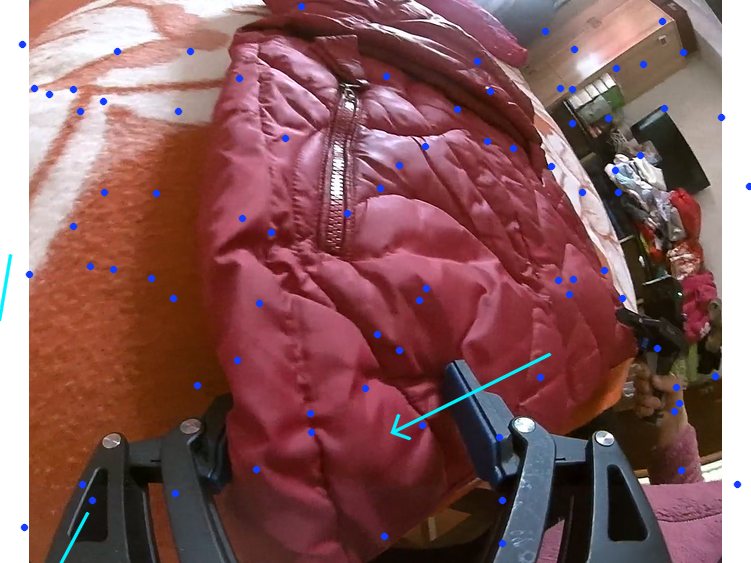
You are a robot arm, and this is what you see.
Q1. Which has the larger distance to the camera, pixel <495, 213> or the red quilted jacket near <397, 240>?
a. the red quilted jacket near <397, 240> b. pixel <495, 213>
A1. b

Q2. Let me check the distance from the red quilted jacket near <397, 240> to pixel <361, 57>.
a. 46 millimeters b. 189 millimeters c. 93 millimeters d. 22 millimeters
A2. b

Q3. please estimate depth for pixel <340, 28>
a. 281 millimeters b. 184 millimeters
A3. b

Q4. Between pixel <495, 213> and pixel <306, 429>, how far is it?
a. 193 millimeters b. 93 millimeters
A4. a

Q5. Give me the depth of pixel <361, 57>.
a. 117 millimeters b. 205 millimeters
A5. b

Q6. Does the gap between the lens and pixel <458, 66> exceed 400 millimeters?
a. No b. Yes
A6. a

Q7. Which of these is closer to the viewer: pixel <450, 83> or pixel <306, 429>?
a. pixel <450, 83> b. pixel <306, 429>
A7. b

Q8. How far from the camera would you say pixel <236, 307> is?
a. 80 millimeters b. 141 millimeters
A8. a

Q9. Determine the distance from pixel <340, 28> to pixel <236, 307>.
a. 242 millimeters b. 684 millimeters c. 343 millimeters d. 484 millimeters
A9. a

